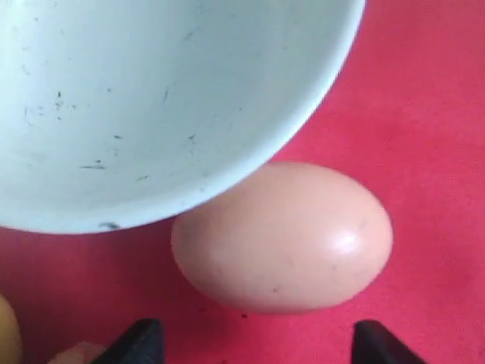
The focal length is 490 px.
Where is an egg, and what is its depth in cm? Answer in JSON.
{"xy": [293, 241], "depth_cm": 11.4}
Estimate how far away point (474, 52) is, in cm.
15.5
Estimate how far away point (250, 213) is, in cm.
11.6
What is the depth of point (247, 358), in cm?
14.8
